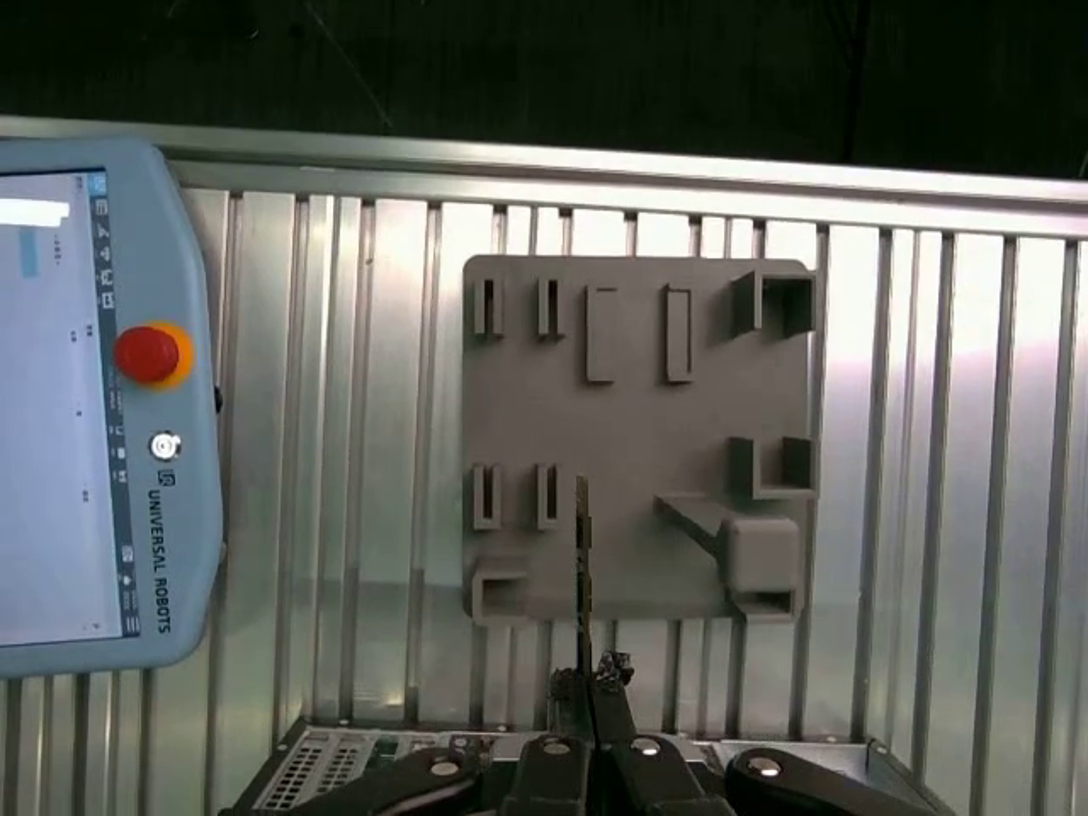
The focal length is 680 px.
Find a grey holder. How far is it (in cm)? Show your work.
Position in the image: (643, 374)
Edges: (638, 617), (641, 258)
Apparent span = √((641 − 638)² + (617 − 258)²) = 359 px
Physical span ≈ 21.5 cm
Depth = focal length × physical span / apparent span = 680 × 21.5 / 359 = 40.7 cm
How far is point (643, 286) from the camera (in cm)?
40.1
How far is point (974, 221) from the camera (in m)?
0.413
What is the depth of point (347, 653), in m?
0.406
